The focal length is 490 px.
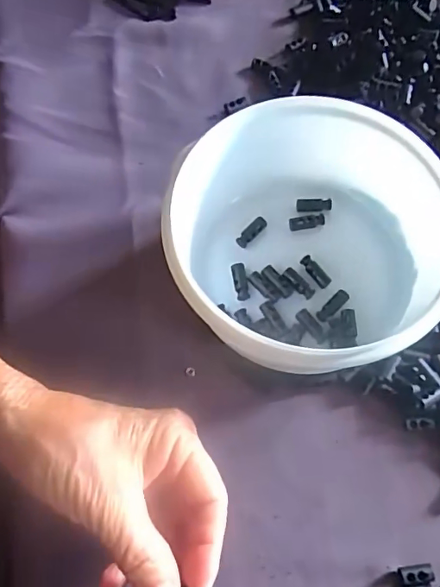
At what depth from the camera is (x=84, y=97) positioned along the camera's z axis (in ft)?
1.294

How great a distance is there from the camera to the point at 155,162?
368 mm

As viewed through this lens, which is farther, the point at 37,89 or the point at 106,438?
the point at 37,89

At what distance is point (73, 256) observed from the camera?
0.336 metres

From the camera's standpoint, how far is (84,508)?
212mm

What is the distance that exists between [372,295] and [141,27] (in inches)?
11.61

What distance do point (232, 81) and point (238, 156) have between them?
0.112 metres

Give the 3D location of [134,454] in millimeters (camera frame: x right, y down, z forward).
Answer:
(-39, 75, 228)

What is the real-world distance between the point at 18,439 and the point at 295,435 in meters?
0.153

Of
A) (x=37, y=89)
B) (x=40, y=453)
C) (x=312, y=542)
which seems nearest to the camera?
(x=40, y=453)

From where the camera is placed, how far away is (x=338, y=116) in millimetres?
297

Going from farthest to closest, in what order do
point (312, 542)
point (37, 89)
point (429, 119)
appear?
1. point (37, 89)
2. point (429, 119)
3. point (312, 542)

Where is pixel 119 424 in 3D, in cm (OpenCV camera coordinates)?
(-4.7, 6.2, 23.3)

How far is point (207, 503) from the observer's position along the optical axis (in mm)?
231

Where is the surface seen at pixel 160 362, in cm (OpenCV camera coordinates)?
(-3.7, 4.4, 31.2)

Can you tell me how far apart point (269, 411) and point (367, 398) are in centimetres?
6.1

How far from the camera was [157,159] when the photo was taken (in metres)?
0.370

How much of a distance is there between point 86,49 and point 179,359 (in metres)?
0.268

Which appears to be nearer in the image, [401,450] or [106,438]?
[106,438]

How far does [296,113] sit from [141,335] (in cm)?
17.0

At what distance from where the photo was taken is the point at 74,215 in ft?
1.136

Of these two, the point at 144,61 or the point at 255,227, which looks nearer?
the point at 255,227

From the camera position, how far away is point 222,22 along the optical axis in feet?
1.381
